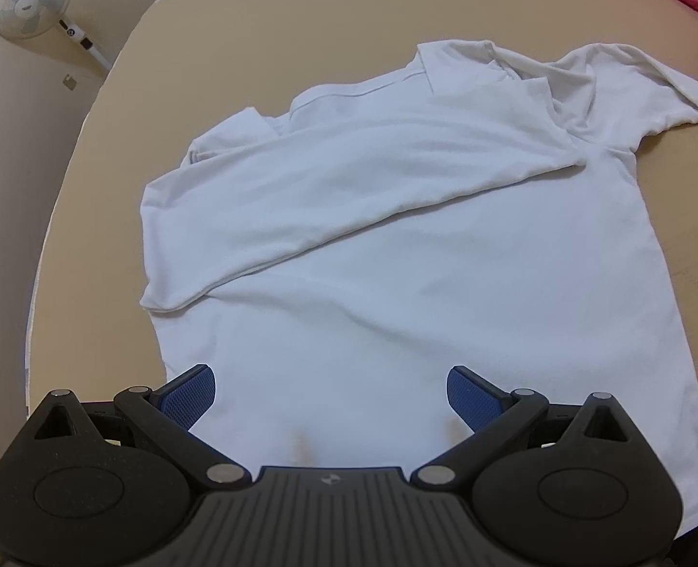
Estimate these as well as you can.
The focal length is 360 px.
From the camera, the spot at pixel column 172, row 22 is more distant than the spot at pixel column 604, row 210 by 50.2 cm.
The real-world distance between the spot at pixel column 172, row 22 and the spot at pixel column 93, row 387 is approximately 96.8 cm.
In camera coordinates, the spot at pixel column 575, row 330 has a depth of 20.7 cm.
